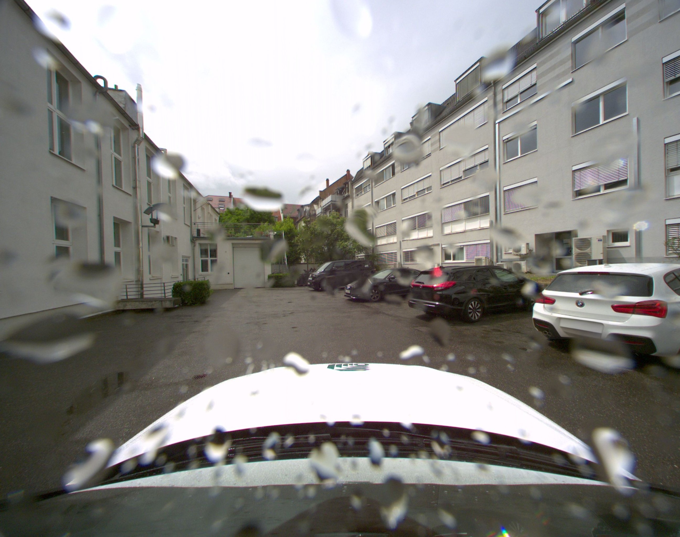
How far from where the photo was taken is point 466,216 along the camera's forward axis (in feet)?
60.4

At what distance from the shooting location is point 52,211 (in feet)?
22.4

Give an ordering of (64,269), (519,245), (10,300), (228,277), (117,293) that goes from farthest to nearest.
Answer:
(228,277)
(519,245)
(117,293)
(64,269)
(10,300)

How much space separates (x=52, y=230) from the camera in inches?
266

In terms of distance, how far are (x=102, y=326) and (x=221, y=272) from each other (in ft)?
43.9

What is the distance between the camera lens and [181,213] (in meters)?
17.3

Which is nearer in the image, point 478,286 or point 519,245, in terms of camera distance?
point 478,286

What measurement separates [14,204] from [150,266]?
8.12 meters

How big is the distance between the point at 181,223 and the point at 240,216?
34.5 metres

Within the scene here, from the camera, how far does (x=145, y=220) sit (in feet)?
39.7

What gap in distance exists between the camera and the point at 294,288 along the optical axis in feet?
60.9

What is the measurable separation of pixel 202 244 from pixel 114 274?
11.0 m

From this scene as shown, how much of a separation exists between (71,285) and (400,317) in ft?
32.0

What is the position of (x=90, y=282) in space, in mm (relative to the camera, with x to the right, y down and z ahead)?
(-8206, 492, 8227)

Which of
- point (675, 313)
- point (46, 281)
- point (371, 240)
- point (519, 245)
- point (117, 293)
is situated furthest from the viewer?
point (371, 240)

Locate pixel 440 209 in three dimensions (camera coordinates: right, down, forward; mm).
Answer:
(7688, -4579, 20509)

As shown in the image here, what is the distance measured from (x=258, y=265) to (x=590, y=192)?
22.1 metres

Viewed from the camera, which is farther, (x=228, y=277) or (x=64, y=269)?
(x=228, y=277)

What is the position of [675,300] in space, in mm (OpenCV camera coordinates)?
(4530, 450, 3487)

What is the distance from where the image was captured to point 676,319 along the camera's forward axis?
335 centimetres

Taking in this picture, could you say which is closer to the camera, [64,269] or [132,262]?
[64,269]

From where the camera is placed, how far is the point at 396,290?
36.6 ft

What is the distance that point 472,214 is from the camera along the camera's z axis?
17816mm
